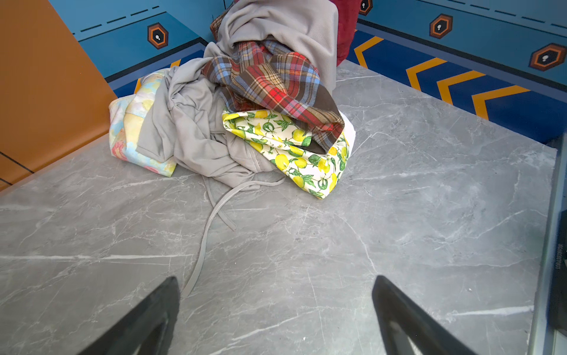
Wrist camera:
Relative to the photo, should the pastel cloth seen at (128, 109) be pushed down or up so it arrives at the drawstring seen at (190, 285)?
Down

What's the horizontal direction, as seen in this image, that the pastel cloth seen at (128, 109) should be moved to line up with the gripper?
Right

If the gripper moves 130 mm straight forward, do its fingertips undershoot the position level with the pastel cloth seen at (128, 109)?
Yes

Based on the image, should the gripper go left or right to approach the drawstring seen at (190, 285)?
Left

